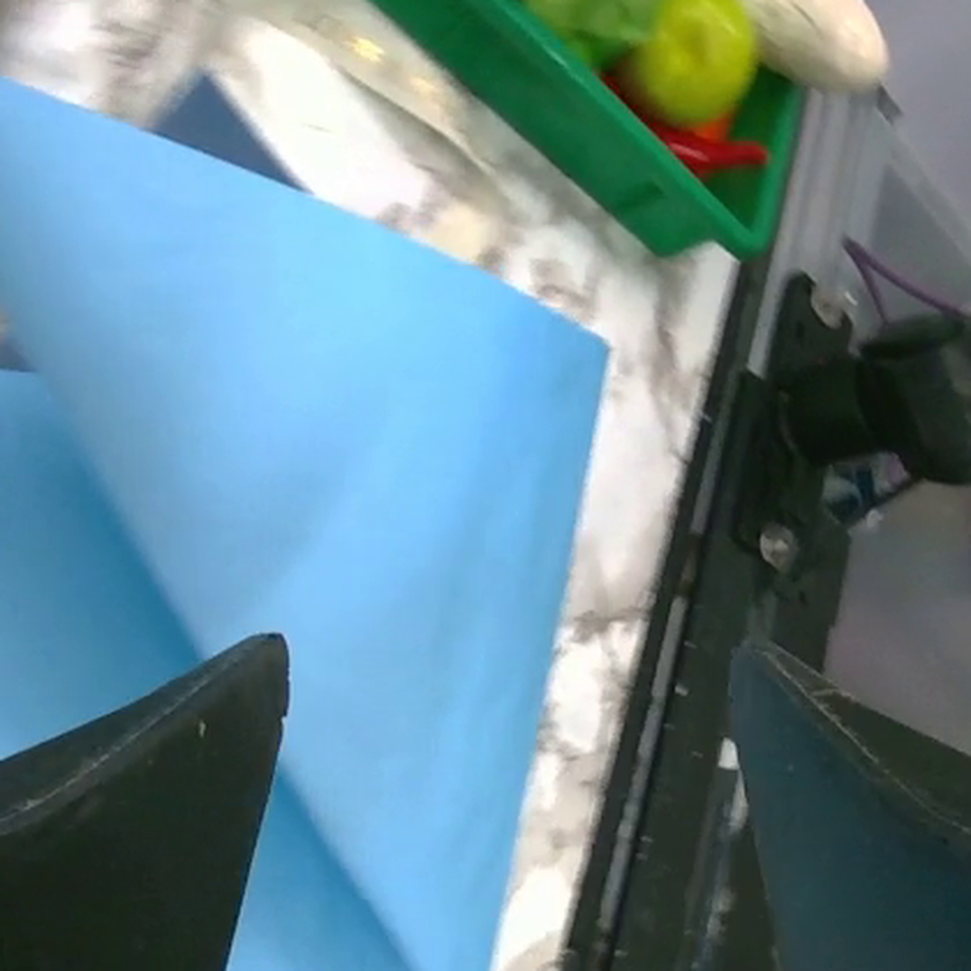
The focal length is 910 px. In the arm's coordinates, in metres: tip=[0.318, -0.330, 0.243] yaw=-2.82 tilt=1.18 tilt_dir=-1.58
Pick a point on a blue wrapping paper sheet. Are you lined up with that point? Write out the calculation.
Blue wrapping paper sheet: pixel (61, 569)
Going straight down, the gripper lands at: (138, 688)
Error right in the image ≈ -0.028 m
Error up in the image ≈ 0.039 m
Image right, in the arm's axes = (cos(yaw), sin(yaw)) = (cos(-2.82), sin(-2.82)) = (-0.949, -0.316)
Image up, in the arm's axes = (-sin(yaw), cos(yaw)) = (0.316, -0.949)
Move = error right · image right + error up · image up = -0.028 · (-0.949, -0.316) + 0.039 · (0.316, -0.949) = (0.039, -0.028) m
New position = tip + move = (0.318, -0.330) + (0.039, -0.028) = (0.357, -0.358) m
Distance to move = √(0.039² + (-0.028)²) = 0.048 m
Lined up (within 0.02 m)? 0.048 ≥ 0.02, so no
